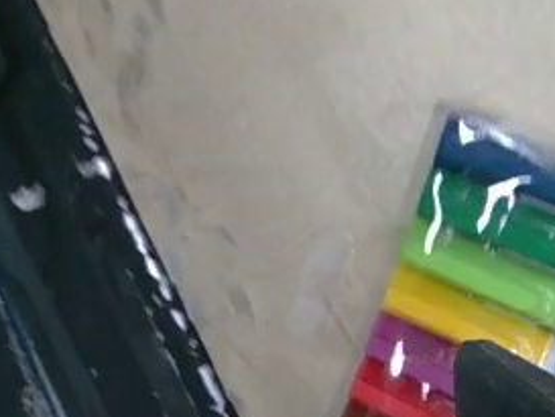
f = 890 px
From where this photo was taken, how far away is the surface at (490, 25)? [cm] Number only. 20.8
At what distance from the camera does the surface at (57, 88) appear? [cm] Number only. 27.1
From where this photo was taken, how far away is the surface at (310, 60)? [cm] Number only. 23.1
